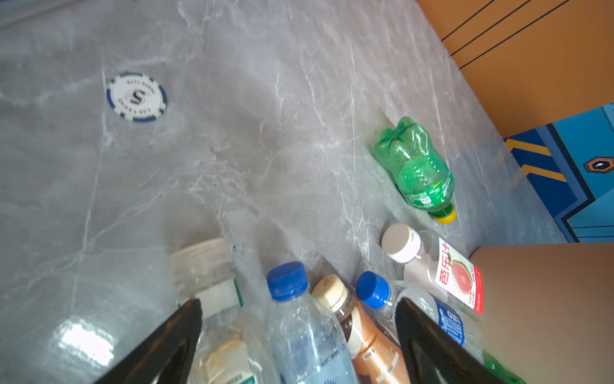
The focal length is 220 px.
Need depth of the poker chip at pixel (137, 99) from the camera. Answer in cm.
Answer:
Close to 17.6 centimeters.
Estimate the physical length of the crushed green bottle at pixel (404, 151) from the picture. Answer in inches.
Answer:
Approximately 6.3 inches.
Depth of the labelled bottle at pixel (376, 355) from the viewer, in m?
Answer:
The camera is 0.185 meters from the labelled bottle at pixel (376, 355).
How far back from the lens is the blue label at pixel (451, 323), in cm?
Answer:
It's roughly 22.1 centimeters from the lens.
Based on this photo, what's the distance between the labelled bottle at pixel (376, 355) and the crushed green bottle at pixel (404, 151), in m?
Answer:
Around 0.192 meters.
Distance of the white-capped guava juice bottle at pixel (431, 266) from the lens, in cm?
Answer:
Its depth is about 24.1 centimeters.
